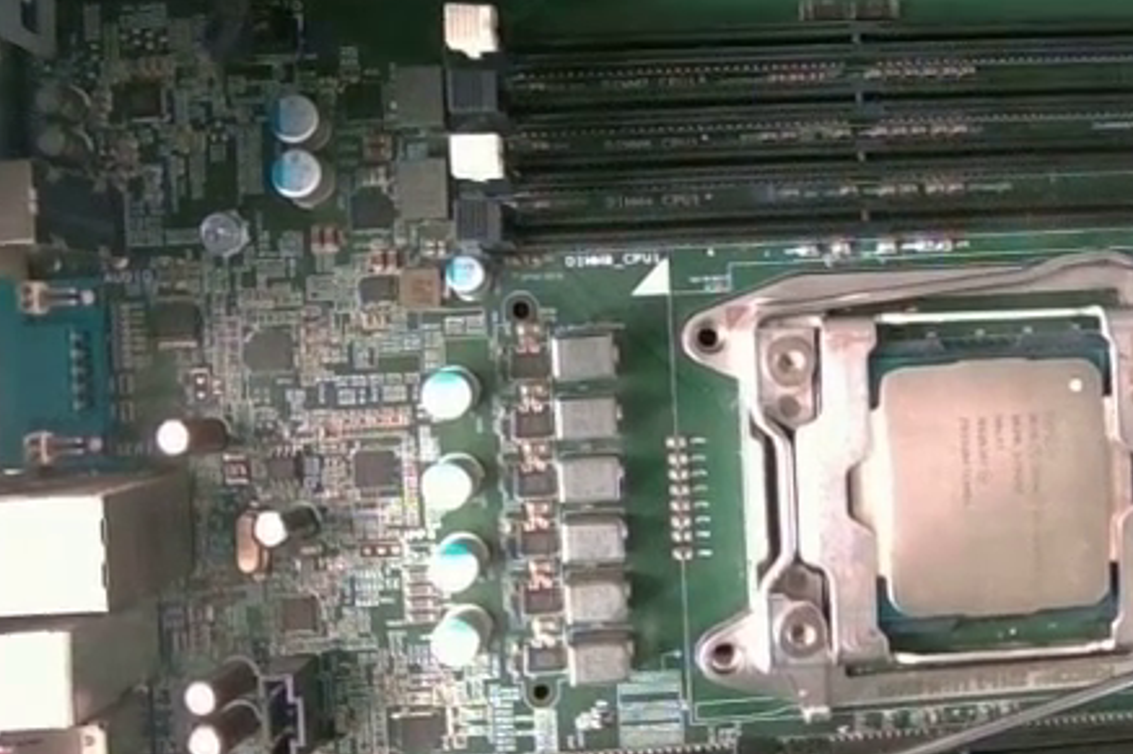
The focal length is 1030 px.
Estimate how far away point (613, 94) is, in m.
0.175
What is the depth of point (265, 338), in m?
0.175
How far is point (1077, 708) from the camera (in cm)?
18.2
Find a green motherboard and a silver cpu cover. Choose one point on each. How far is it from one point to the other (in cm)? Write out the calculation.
Green motherboard: pixel (291, 319), depth ≈ 17.5 cm
Silver cpu cover: pixel (1035, 480), depth ≈ 17.4 cm
Difference in the image plane ≈ 13.0 cm
Depth difference = 17.5 − 17.4 = 0.1 cm
Distance = √(difference in the image plane² + depth difference²) = √(13.0² + 0.1²) = 13.0 cm
